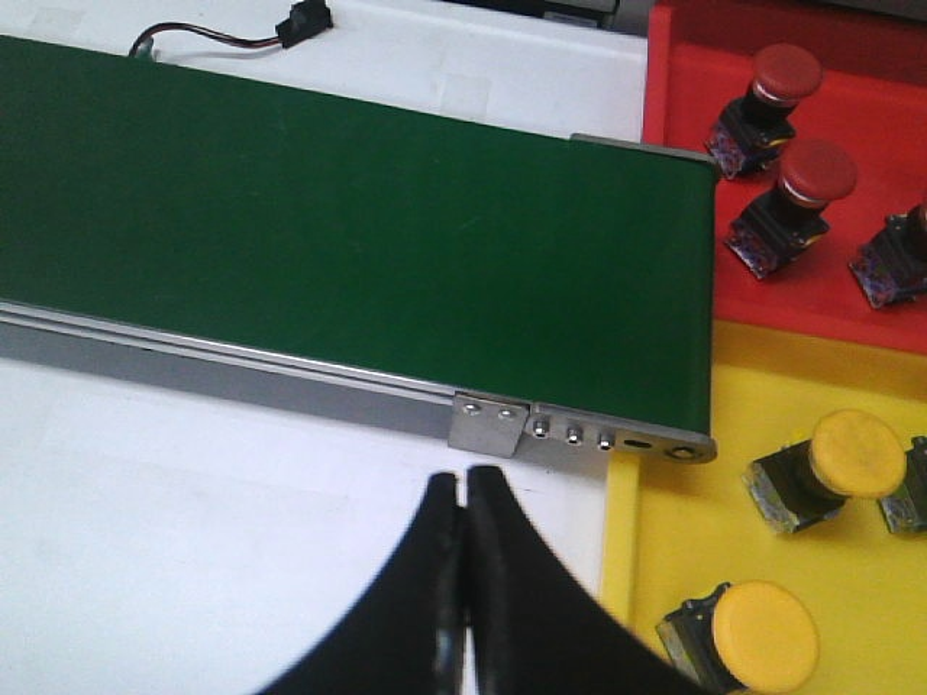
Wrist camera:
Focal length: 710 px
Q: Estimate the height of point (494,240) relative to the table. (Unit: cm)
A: About 6.9 centimeters
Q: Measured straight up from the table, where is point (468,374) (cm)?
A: About 6.9 centimeters
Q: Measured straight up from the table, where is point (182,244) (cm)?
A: About 7.1 centimeters
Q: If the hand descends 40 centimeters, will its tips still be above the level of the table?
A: No
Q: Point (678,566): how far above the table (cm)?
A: About 0.0 centimeters
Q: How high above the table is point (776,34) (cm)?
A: About 2.4 centimeters
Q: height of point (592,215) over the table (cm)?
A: About 6.9 centimeters
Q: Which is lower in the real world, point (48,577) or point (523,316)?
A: Point (48,577)
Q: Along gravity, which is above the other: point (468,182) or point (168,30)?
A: Point (468,182)
